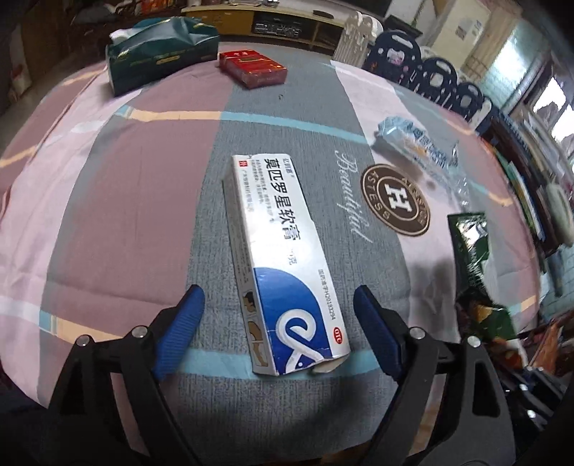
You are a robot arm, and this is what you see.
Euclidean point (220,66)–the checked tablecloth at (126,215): 245 mm
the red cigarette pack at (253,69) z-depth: 211 mm
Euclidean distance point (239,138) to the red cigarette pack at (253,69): 119 mm
